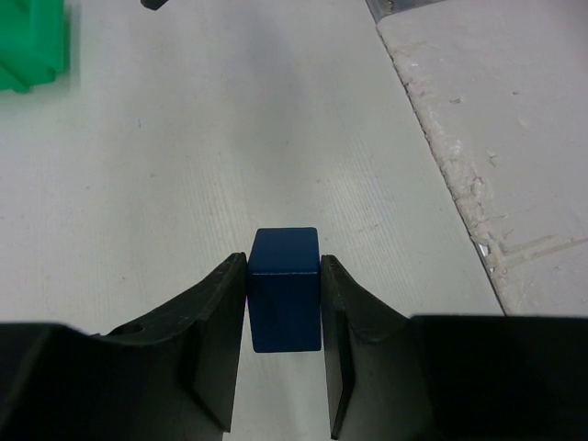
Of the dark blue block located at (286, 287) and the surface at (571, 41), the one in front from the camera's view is the dark blue block located at (286, 287).
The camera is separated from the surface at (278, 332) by 15cm.
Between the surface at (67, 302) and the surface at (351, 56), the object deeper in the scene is the surface at (351, 56).
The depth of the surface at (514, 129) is 34cm.
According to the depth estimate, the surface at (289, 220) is 33cm from the camera.
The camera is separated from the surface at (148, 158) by 35cm.
